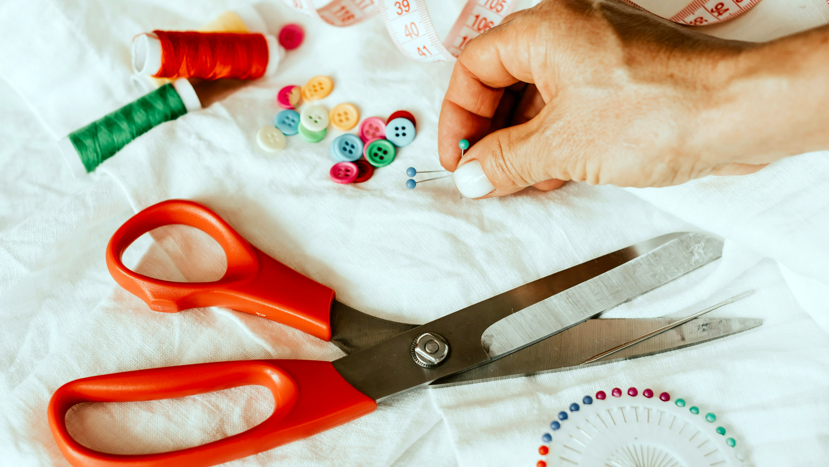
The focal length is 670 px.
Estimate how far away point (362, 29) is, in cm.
29.6
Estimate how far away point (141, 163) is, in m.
0.26
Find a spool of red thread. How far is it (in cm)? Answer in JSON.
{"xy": [206, 54], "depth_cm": 28.1}
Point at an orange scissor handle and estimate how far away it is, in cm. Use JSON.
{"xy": [237, 281], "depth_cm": 22.8}
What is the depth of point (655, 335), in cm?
23.0
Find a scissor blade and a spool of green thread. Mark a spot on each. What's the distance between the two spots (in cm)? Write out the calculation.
Scissor blade: pixel (476, 319), depth ≈ 22.6 cm
Spool of green thread: pixel (126, 125), depth ≈ 28.0 cm
Gap across the image ≈ 15.9 cm
Depth gap = 28.0 - 22.6 = 5.4 cm
Total distance = √(gap across the image² + depth gap²) = √(15.9² + 5.4²) = 16.8 cm
